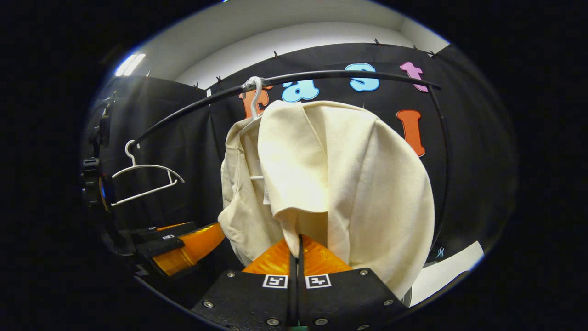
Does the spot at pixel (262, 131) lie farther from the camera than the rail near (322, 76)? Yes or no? no
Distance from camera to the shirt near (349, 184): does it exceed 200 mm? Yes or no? no
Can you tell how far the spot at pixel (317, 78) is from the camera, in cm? 20.8 cm
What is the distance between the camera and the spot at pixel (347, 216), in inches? 4.2 in
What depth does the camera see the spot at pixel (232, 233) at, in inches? 8.7 in
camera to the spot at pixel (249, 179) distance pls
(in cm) 25.3 cm
